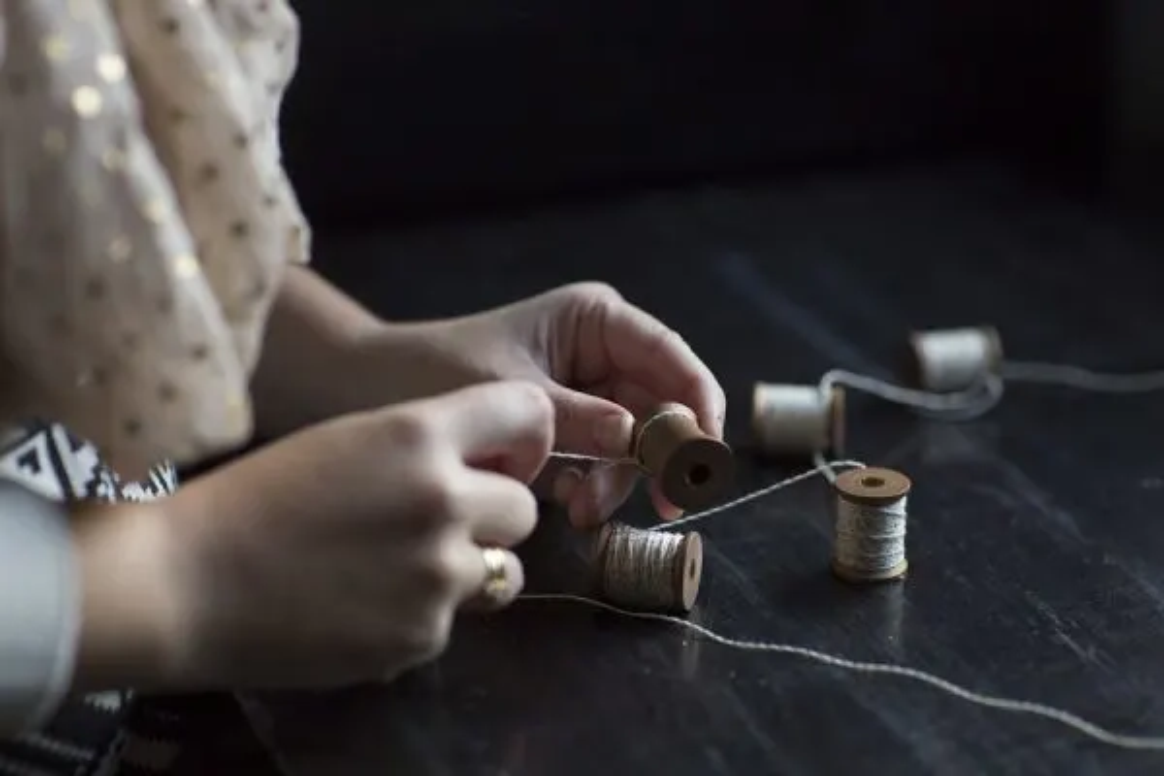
What is the length of the wooden spool at <872, 497> at its widest or tallest, whichever is longer?
3.6 cm
How wide is the wooden spool at <872, 497>, for grasping purposes?
2.1 cm
Tell me the width of the wooden spool held in hand at <683, 458> in the real world.
2.1 cm
Length of the straight line joining the wooden spool at <872, 497> and the wooden spool held in hand at <683, 458>?
6.6 cm
